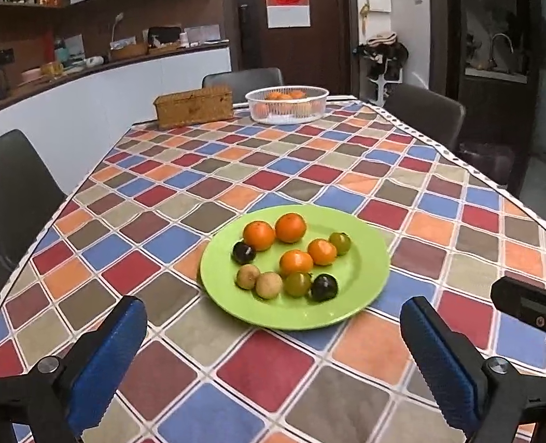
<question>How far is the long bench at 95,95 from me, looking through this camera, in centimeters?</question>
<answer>167.6 centimeters</answer>
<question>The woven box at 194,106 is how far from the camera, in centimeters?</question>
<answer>95.0 centimeters</answer>
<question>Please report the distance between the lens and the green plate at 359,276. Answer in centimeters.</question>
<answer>34.2 centimeters</answer>
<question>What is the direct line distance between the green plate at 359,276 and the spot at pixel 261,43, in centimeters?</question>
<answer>232.3 centimeters</answer>
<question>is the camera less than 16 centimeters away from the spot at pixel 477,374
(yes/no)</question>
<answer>yes</answer>
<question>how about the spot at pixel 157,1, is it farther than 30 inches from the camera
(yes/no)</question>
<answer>yes</answer>
